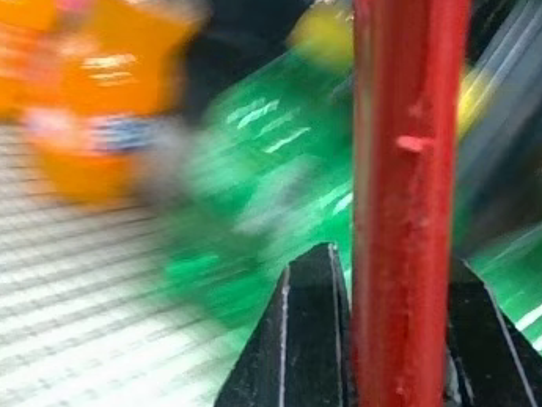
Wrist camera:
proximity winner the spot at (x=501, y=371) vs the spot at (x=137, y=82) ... the spot at (x=501, y=371)
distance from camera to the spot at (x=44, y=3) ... 0.353 meters
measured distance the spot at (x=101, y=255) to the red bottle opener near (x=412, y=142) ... 0.281 meters
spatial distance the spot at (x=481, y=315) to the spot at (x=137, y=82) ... 0.260 meters
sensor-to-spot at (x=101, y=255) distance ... 0.314 meters
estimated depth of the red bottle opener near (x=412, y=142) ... 0.053 meters
